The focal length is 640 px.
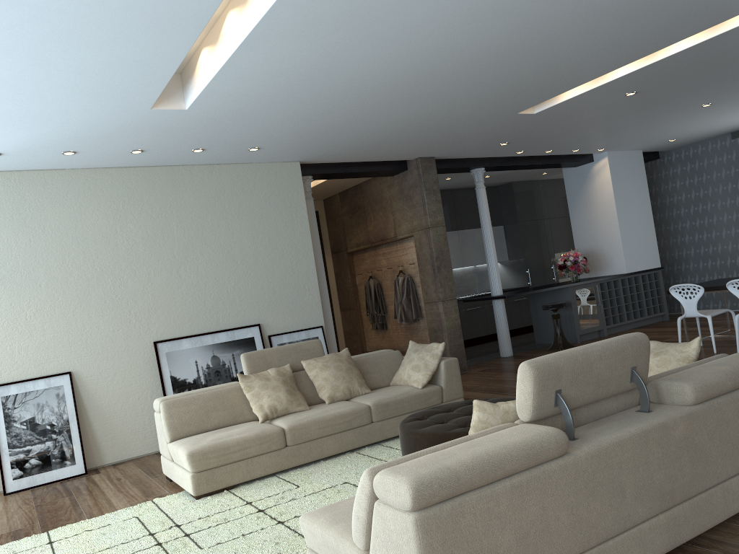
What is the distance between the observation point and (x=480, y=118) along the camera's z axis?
23.0ft

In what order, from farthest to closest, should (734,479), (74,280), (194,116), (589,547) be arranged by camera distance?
(74,280) → (194,116) → (734,479) → (589,547)

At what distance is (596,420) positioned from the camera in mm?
2956

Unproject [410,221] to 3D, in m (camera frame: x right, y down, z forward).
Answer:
(0.57, -0.79, 9.02)

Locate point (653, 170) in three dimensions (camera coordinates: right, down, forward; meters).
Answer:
(5.31, -1.99, 11.97)

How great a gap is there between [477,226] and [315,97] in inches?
302

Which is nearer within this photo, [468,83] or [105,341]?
[468,83]

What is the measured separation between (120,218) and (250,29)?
3.45 meters

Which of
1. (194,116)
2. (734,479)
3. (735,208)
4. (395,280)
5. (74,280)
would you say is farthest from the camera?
(735,208)

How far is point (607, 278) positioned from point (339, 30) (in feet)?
25.1

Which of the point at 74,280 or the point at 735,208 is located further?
the point at 735,208

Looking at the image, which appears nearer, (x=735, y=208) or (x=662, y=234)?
(x=735, y=208)

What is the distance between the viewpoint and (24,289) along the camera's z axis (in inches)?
242

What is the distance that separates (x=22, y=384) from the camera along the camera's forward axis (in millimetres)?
6041

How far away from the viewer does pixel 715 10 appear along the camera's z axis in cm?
476

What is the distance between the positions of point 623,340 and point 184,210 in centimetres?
525

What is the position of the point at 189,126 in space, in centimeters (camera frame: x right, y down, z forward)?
(-159, -133, 564)

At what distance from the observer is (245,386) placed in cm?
542

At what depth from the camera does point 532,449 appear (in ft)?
7.79

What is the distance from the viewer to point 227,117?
5.56 meters

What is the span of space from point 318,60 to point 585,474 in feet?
10.8

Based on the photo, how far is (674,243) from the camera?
38.7 ft

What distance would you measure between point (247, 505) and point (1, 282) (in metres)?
3.50
